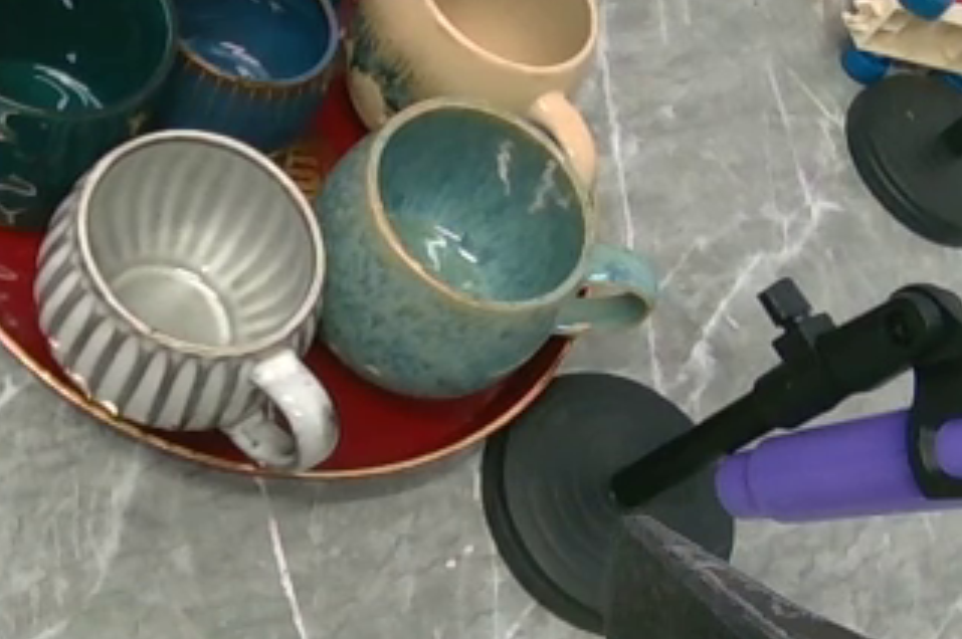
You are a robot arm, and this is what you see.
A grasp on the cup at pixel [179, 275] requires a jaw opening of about 0.10 m.
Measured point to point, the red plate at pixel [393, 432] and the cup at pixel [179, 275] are 0.11 m apart.
